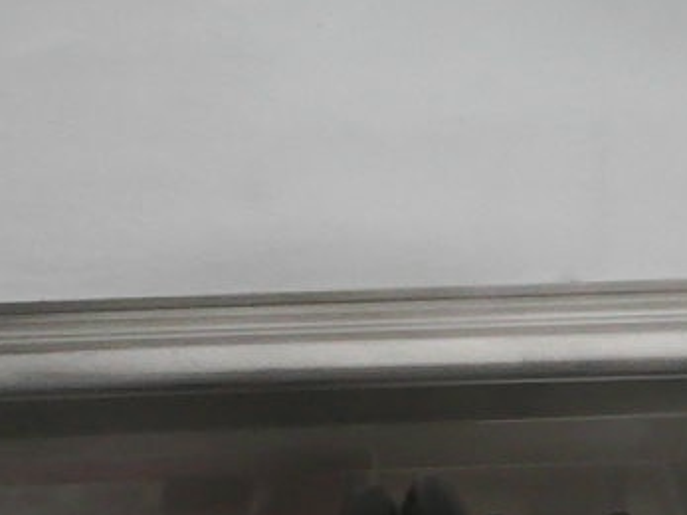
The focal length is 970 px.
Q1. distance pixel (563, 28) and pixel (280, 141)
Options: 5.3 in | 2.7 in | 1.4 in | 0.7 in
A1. 2.7 in

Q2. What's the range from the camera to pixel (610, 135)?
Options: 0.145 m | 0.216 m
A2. 0.216 m

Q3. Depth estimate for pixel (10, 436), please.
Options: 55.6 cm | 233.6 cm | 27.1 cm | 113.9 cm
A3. 27.1 cm

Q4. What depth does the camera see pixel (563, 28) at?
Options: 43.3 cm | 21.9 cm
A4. 21.9 cm

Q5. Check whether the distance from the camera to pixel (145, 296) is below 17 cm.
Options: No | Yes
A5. No

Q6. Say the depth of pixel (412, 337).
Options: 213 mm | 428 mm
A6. 213 mm

